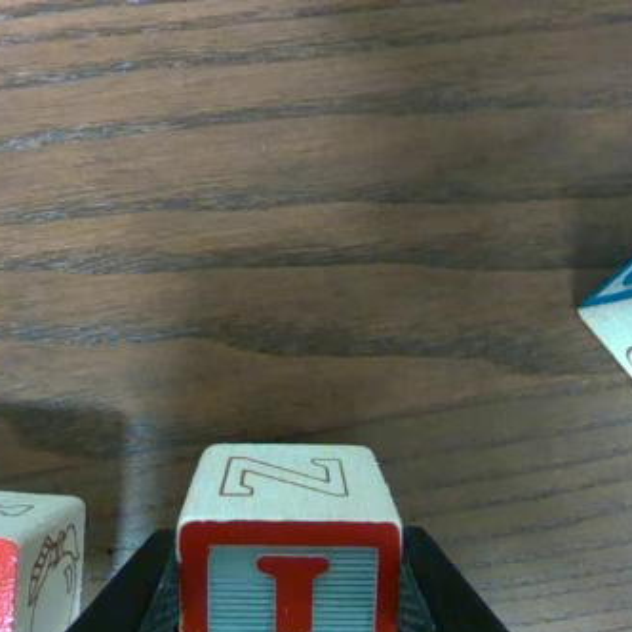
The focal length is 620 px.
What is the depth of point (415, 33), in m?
0.122
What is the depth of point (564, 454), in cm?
11.8
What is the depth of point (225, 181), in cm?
12.0
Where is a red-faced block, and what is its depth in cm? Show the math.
Location: (288, 532)
Edge pixels: (181, 564), (398, 564)
Size in pixels = 398 - 181 = 217 px
Actual size: about 2.9 cm
Depth = focal length * actual size / size in pixels = 620 * 2.9 / 217 = 8.3 cm
